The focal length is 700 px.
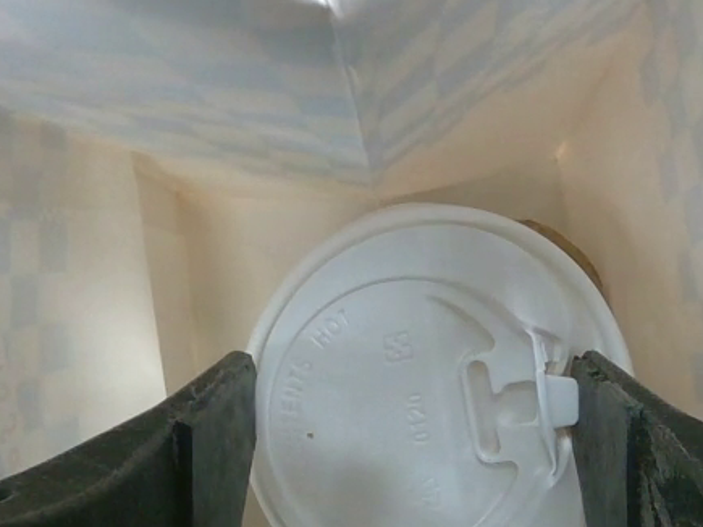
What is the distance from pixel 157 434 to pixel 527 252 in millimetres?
84

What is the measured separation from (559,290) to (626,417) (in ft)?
0.15

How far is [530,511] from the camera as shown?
5.57 inches

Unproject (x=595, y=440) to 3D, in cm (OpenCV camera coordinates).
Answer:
(4.4, 3.2, 12.0)

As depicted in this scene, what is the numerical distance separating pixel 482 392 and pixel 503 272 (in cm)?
2.6

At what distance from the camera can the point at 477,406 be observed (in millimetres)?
145

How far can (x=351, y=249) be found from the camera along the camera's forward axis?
15.1 cm

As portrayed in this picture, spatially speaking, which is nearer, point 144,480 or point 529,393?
point 144,480

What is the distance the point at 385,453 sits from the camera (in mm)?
148

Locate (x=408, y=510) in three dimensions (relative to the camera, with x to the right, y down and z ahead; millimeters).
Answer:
(12, 53, 147)

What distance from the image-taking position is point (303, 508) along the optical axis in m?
0.15

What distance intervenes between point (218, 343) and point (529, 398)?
0.487 ft

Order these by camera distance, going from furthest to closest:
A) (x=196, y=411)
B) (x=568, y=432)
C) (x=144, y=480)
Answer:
(x=568, y=432), (x=196, y=411), (x=144, y=480)

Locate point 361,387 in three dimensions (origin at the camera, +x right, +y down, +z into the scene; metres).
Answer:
(0.002, 0.026, 0.149)

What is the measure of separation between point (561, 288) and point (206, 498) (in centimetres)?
8.2

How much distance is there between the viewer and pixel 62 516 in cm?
6.9

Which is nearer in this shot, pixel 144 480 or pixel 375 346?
pixel 144 480

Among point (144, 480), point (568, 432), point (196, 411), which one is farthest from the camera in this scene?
point (568, 432)

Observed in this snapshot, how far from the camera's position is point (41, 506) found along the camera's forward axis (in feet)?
0.24

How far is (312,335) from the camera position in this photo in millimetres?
151

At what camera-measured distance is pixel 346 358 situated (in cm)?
14.9

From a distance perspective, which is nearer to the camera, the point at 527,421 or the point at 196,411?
the point at 196,411

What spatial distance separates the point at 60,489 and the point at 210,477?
0.111ft
